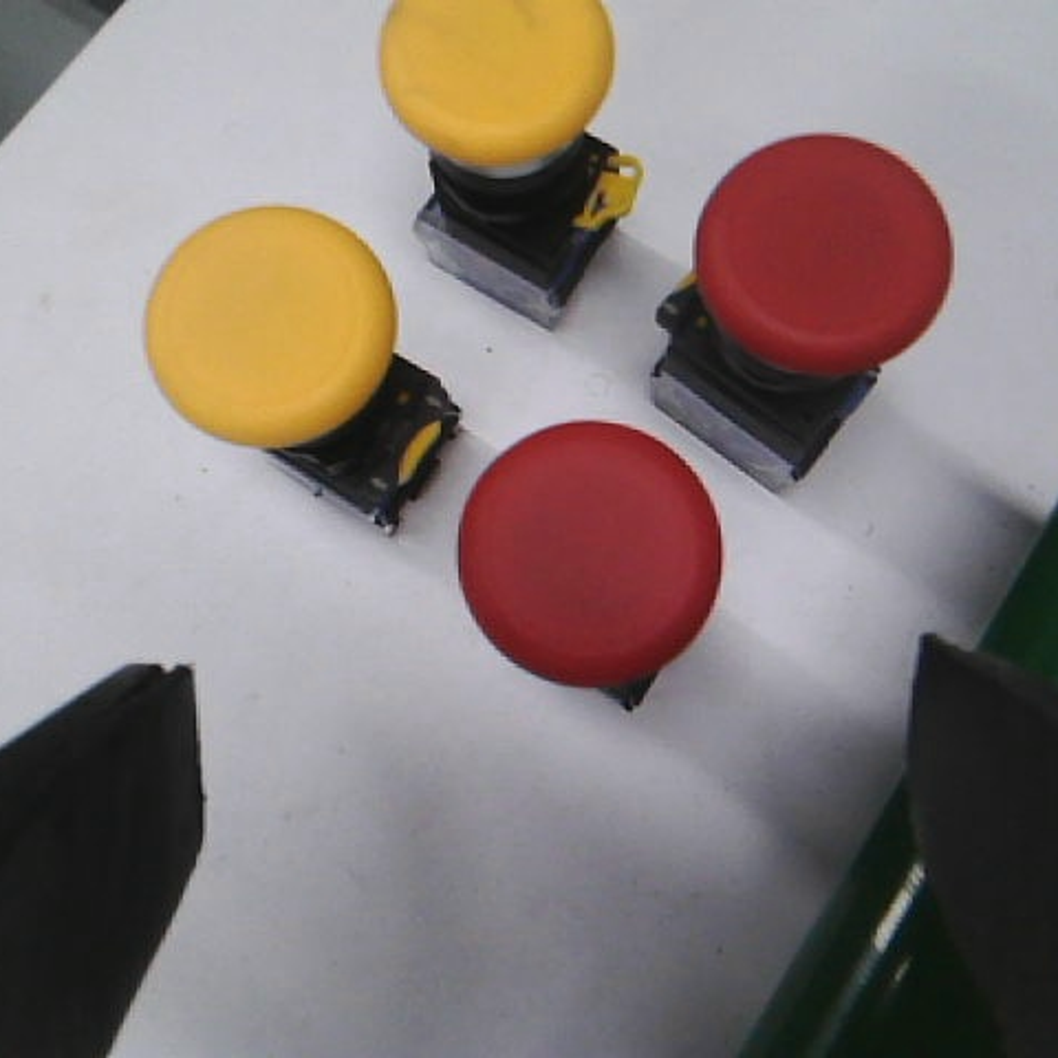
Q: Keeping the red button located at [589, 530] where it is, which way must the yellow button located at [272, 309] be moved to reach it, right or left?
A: right
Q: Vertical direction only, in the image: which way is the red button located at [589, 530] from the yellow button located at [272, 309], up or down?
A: down
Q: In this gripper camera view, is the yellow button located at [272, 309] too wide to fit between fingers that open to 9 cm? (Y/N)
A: N
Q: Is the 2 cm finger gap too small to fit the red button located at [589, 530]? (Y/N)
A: Y
